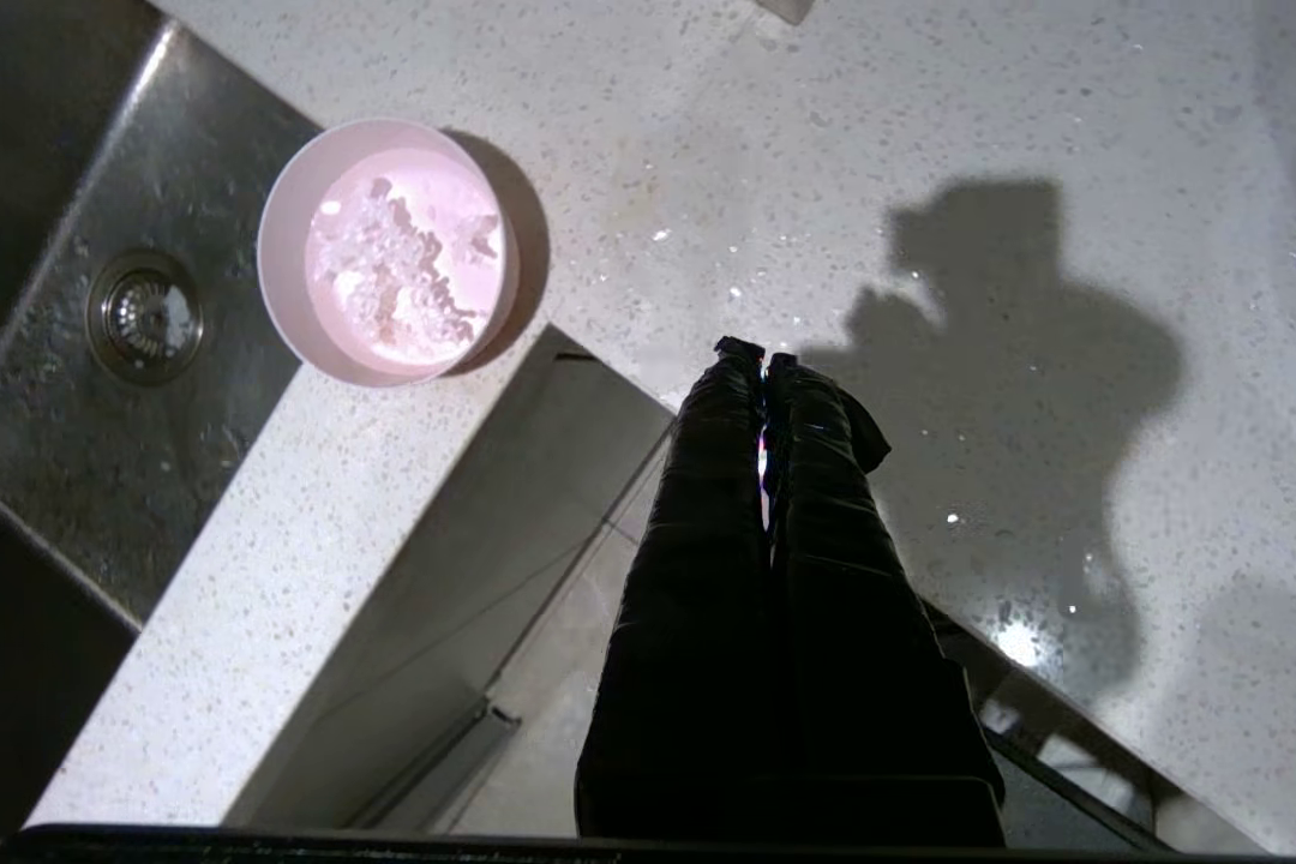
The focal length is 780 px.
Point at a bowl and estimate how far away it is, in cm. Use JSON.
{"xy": [388, 252], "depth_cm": 37.3}
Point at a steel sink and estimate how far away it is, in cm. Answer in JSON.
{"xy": [117, 359], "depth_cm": 68.2}
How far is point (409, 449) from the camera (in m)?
0.39
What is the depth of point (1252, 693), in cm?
33.0
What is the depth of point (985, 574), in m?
0.35
